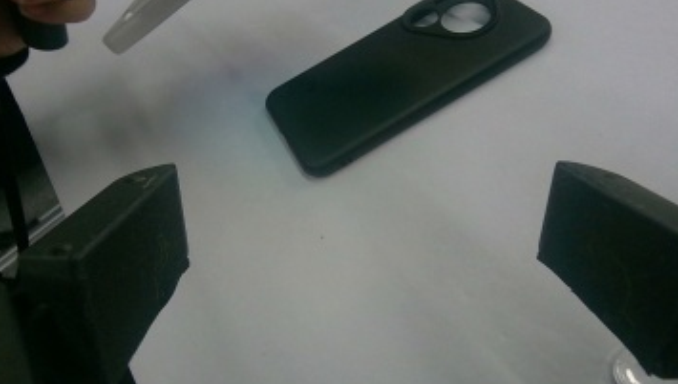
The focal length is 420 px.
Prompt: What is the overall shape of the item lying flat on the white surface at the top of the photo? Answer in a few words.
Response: A rectangle with rounded corners

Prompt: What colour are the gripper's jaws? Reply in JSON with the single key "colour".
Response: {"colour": "black"}

Prompt: I'm trying to tell which is farther from the camera, the point at (x=466, y=270) or the black phone at (x=407, y=77).
Response: the black phone at (x=407, y=77)

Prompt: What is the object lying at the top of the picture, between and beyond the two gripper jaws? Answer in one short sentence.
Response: It is a phone case with a camera cutout.

Prompt: Of the point at (x=279, y=260) and the point at (x=83, y=255), which is a longer way from the camera?
Response: the point at (x=279, y=260)

Prompt: What distance separates the point at (x=190, y=10) from the camera?
Response: 0.366 metres

Prompt: Is the point at (x=533, y=325) more in the foreground than the point at (x=279, y=71)?
Response: yes

